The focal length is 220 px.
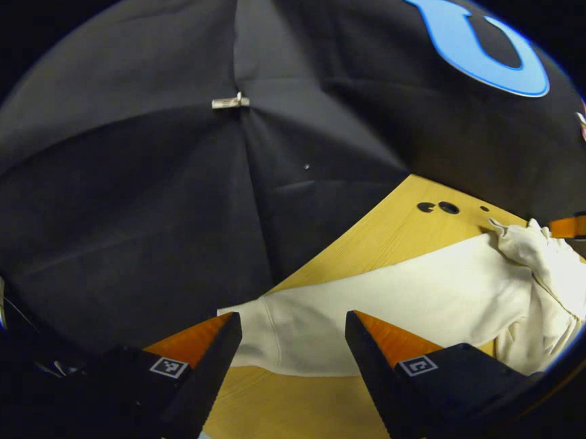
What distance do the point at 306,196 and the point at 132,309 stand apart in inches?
24.38

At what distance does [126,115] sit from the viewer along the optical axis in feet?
0.993

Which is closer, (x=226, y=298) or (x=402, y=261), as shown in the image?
(x=402, y=261)

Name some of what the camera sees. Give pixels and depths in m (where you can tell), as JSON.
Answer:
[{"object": "wooden table", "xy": [293, 411]}, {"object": "white garment", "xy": [401, 303], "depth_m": 0.230}]

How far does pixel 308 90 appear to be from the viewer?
1.539 ft

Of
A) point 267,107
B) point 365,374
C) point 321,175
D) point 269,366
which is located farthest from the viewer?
point 321,175

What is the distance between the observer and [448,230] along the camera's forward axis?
327mm

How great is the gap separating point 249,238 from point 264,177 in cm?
20.1

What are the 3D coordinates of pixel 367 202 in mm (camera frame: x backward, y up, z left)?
(-588, 56, -211)

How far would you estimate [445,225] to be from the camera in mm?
338

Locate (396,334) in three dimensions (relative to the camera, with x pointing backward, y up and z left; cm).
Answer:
(-10.2, -7.8, -6.2)

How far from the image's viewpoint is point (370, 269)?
0.938ft

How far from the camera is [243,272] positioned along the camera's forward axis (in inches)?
25.05

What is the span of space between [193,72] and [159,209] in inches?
14.87

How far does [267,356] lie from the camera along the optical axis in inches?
7.42

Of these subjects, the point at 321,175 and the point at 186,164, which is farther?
the point at 321,175

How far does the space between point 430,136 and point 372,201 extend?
265mm

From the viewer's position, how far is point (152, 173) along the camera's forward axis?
0.393 m
